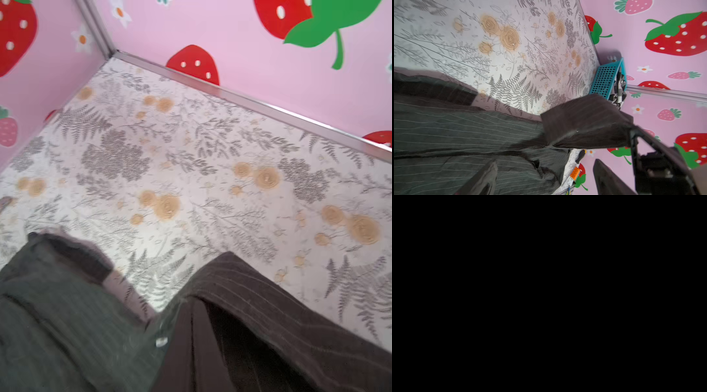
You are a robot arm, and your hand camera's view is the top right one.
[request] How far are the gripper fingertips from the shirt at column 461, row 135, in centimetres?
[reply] Something like 18.5 centimetres.
